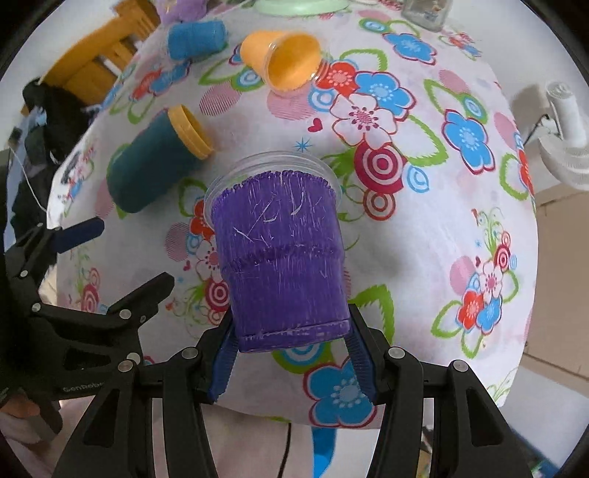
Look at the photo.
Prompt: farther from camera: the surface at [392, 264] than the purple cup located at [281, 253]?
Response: yep

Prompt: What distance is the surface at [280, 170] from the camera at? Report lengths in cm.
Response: 9.1cm

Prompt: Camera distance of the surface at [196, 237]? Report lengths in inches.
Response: 7.8in

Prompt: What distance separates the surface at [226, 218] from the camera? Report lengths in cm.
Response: 9.3cm

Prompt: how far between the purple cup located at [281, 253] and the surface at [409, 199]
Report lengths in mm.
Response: 150mm

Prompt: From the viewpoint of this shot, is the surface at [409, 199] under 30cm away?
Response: yep

